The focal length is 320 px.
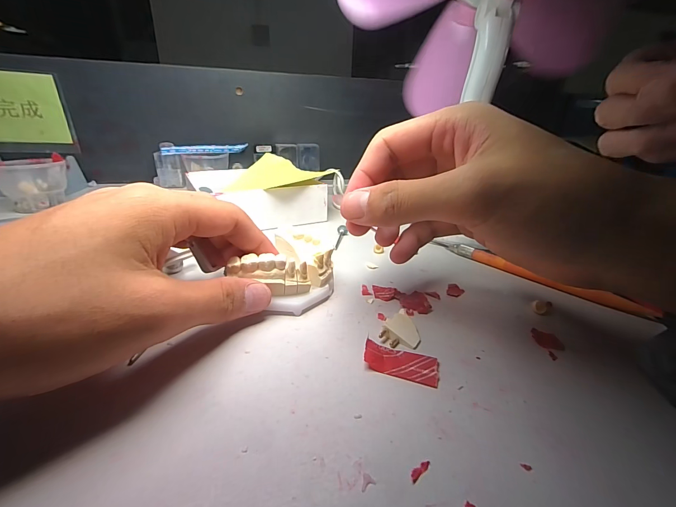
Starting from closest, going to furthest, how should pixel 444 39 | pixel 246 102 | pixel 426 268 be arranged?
1. pixel 426 268
2. pixel 444 39
3. pixel 246 102

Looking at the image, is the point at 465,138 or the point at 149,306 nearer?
the point at 149,306

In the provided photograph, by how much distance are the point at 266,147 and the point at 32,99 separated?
299 mm

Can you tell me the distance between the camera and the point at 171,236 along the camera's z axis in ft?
0.45

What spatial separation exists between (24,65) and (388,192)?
0.52m

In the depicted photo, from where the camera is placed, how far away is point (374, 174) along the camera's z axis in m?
0.17

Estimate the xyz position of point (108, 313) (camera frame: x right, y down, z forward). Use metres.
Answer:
(-0.075, 0.020, 0.107)

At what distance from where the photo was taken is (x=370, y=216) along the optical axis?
6.29 inches

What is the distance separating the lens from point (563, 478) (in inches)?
4.13

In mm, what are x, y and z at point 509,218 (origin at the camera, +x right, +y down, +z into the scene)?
(67, -14, 127)

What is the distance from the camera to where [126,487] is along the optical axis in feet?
0.33

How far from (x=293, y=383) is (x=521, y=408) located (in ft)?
0.30

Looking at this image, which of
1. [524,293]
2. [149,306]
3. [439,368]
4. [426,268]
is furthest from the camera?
[426,268]

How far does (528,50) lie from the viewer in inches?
14.67

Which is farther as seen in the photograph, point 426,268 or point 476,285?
point 426,268

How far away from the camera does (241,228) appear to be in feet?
0.57

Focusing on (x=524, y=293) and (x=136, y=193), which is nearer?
(x=136, y=193)

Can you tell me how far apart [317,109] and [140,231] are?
0.45m

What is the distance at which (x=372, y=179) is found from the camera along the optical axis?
17.5cm

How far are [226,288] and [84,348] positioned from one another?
0.06 meters

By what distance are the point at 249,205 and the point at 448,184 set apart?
0.20 metres

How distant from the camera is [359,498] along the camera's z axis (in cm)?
9.8

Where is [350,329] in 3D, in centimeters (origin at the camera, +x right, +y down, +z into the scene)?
(0.7, 4.1, 17.5)
